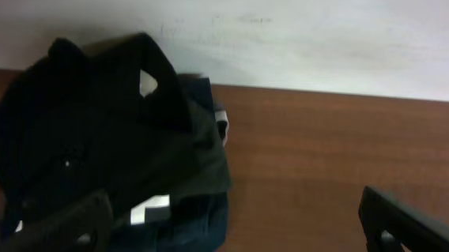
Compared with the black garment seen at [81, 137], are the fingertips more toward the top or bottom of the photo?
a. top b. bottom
b. bottom
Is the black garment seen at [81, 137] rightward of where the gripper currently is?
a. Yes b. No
b. No
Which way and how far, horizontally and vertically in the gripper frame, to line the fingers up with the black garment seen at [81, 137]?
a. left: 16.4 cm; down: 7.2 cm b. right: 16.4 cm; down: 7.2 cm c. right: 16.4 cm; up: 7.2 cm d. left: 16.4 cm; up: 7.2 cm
a. left: 16.4 cm; down: 7.2 cm
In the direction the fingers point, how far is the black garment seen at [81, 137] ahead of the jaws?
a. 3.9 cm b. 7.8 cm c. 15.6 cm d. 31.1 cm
c. 15.6 cm
